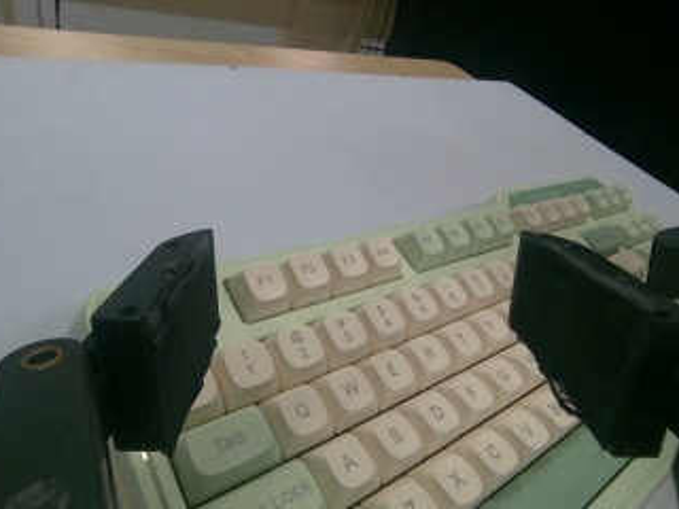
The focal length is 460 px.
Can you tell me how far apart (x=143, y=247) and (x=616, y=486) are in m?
0.207

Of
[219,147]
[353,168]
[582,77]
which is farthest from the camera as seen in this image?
[582,77]

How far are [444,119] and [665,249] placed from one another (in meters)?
0.295

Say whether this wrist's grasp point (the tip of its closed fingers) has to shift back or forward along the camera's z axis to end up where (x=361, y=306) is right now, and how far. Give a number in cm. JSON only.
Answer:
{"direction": "forward", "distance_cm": 6.1}

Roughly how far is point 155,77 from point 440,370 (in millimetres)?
286

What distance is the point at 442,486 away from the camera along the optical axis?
0.134 m

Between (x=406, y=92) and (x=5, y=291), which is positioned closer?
(x=5, y=291)

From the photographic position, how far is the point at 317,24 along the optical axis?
1.713 metres

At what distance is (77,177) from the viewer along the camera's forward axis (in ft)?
0.733

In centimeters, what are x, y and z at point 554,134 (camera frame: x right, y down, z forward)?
(23.3, -13.0, 51.0)

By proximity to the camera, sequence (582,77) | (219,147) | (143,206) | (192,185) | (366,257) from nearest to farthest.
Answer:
(366,257) < (143,206) < (192,185) < (219,147) < (582,77)

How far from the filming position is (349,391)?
0.146 metres

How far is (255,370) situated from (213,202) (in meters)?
0.130

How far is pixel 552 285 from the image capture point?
0.093m

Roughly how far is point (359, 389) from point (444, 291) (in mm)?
64

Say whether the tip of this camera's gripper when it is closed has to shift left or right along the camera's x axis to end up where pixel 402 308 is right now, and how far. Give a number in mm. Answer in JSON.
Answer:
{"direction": "right", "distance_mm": 19}

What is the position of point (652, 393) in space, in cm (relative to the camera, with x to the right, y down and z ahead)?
(4.7, 2.1, 7.1)

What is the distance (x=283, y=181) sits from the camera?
0.915ft

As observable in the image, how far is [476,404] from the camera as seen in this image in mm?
161

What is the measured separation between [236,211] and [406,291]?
0.108 metres

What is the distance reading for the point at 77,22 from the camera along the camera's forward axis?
130.1 cm

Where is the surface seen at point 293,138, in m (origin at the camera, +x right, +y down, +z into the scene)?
(-0.032, -0.081, 0.321)

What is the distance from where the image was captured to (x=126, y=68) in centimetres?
32.0

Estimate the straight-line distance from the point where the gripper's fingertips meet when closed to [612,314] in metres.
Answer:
0.054

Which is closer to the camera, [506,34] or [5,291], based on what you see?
[5,291]

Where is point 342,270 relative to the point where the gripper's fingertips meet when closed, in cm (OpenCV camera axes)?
(-0.4, 0.4, 6.5)

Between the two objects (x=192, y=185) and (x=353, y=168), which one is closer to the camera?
(x=192, y=185)
